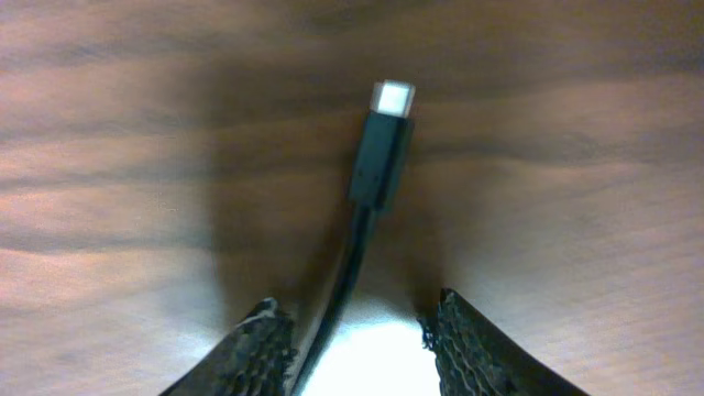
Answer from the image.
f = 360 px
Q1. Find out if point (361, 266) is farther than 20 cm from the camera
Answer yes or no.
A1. No.

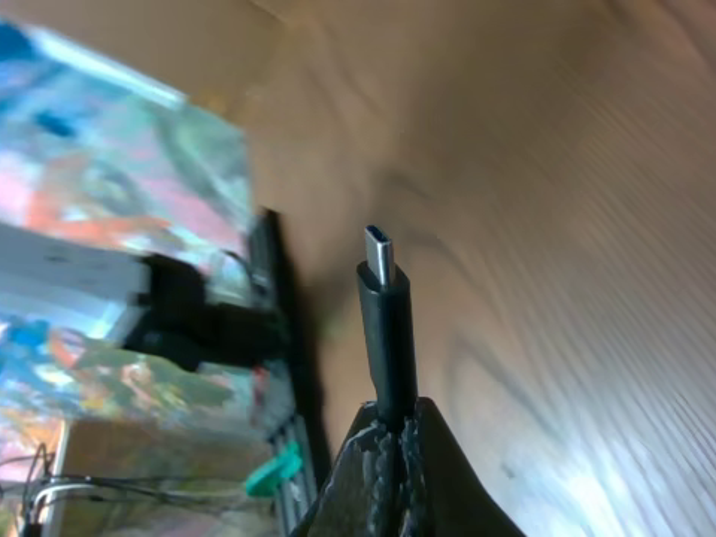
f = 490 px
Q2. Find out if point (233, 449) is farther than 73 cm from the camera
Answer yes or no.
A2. Yes.

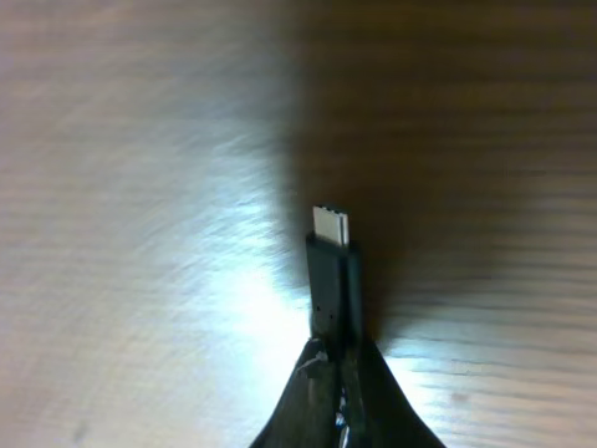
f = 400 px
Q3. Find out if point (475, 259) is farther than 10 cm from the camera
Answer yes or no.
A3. No.

